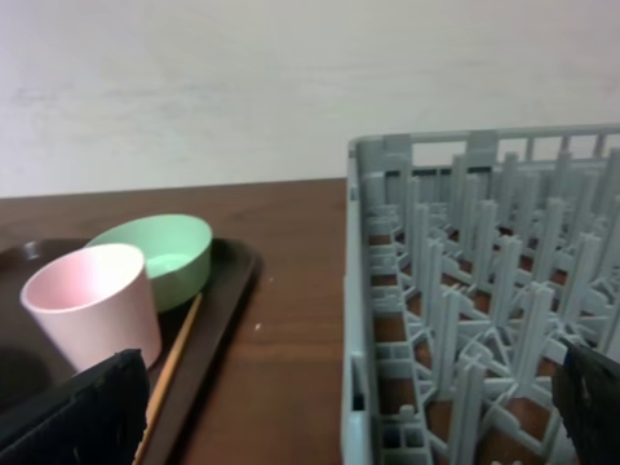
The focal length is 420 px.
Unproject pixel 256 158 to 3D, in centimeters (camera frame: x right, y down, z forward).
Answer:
(-7.6, -10.8, 61.9)

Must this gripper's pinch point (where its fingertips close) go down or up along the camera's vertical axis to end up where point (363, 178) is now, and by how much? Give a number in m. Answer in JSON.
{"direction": "up", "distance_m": 0.095}

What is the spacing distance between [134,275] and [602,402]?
0.272m

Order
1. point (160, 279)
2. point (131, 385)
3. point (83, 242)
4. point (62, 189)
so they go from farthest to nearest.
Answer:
1. point (62, 189)
2. point (83, 242)
3. point (160, 279)
4. point (131, 385)

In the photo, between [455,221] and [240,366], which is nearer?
[240,366]

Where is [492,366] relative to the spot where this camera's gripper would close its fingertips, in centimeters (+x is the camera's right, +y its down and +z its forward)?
(11.8, 5.7, 18.3)

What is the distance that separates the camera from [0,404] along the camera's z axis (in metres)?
0.315

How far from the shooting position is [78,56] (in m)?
0.568

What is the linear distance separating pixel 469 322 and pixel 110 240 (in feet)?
1.122

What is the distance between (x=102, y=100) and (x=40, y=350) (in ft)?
1.211

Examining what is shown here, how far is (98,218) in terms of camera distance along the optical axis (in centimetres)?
57.5

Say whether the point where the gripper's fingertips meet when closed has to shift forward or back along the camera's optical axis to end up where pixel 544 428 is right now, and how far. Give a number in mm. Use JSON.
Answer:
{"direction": "forward", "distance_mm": 147}

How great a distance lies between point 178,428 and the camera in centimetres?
27.4

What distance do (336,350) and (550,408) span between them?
0.151 metres

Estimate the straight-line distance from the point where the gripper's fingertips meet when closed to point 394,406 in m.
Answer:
0.204

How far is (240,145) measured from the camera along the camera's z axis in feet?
2.007

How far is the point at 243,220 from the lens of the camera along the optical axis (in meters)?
0.529

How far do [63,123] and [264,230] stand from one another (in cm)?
34.6

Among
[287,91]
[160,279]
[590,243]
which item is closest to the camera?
[590,243]

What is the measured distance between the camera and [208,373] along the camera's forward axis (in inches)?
12.43

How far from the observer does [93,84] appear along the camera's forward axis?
1.917ft

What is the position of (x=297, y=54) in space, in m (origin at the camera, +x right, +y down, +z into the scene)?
(-0.015, -0.231, 0.546)

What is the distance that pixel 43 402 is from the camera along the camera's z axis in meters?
0.074

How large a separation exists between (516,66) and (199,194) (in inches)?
18.46

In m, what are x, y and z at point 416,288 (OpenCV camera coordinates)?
(0.098, 0.051, 0.376)

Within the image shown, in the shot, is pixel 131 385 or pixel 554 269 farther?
pixel 554 269

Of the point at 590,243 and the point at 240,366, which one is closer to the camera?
the point at 590,243
